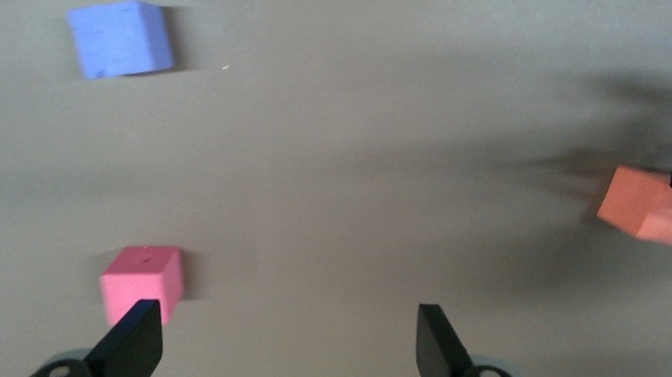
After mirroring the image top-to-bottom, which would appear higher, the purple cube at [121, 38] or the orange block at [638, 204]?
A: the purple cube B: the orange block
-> B
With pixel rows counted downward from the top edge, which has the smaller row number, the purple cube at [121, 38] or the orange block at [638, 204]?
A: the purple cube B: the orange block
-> A
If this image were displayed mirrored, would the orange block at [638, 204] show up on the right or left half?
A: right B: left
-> B
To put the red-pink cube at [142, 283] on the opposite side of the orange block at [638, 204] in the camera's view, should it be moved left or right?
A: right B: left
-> A
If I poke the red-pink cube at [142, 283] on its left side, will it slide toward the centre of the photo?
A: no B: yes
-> B
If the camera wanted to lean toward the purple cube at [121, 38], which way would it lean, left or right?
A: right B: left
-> B
